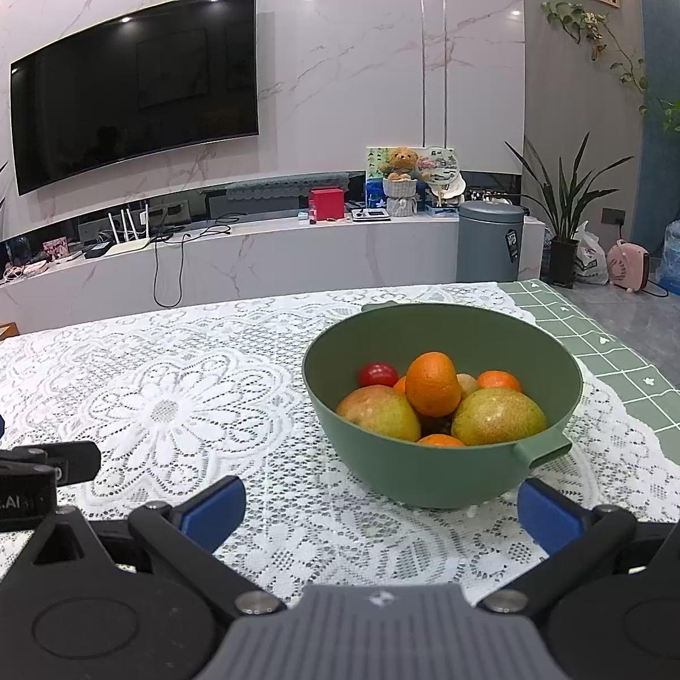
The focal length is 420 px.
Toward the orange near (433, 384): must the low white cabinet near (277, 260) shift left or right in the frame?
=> right
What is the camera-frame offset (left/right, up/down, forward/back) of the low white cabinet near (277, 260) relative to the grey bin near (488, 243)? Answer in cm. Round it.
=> 80 to the left; 2 down; 14 forward
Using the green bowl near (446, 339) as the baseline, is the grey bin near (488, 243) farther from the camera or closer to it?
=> farther
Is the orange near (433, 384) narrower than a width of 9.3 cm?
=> Yes
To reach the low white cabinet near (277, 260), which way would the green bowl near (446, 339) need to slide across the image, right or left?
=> left
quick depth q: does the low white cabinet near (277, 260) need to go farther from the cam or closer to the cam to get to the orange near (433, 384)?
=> closer
